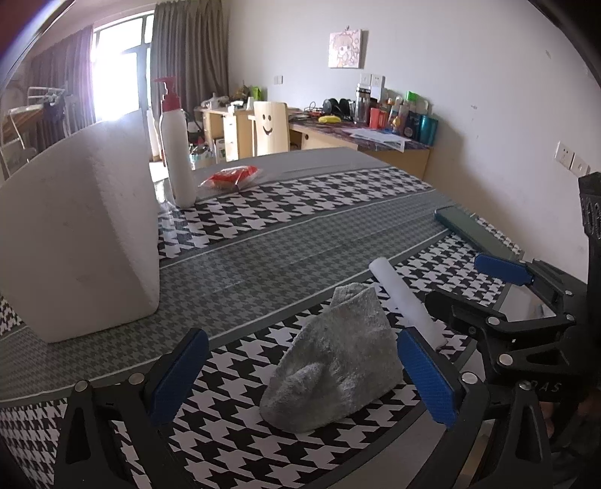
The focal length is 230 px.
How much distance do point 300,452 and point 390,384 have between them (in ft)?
0.245

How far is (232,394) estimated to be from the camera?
0.133 m

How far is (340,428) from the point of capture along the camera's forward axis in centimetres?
11.9

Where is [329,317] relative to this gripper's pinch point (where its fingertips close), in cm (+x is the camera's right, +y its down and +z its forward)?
(2.1, 0.6, 3.6)

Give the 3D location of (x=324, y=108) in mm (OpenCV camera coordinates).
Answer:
(132, -920, 1160)

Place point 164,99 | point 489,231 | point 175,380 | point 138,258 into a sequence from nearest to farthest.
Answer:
point 175,380
point 138,258
point 164,99
point 489,231

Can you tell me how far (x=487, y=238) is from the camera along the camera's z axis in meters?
0.275

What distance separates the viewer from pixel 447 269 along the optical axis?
237mm

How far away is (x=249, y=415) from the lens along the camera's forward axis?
12.3cm

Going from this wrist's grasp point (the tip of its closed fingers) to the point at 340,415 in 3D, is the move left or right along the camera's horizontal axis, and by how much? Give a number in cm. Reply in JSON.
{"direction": "right", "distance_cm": 2.4}

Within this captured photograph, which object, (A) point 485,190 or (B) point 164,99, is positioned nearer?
(B) point 164,99

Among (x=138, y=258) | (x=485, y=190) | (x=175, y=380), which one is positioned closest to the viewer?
(x=175, y=380)

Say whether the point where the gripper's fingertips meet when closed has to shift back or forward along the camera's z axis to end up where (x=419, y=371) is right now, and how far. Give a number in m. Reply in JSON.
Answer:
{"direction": "back", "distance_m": 0.046}

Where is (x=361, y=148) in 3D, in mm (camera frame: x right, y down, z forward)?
(189, -363, 661)

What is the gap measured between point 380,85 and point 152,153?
3345 mm

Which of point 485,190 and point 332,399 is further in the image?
point 485,190

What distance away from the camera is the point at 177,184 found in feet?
0.906

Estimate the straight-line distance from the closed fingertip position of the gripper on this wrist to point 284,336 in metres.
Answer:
0.047

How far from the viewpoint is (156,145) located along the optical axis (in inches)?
104.23

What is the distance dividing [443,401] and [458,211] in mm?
376

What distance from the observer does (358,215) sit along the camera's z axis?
0.308 m

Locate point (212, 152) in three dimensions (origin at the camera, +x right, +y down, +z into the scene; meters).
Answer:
(-0.967, -1.178, 2.160)

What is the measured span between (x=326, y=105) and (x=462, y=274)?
128.4 centimetres

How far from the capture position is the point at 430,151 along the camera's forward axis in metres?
0.943

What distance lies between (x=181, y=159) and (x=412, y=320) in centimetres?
32.7

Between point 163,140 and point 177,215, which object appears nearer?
point 163,140

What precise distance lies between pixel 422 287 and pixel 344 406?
147mm
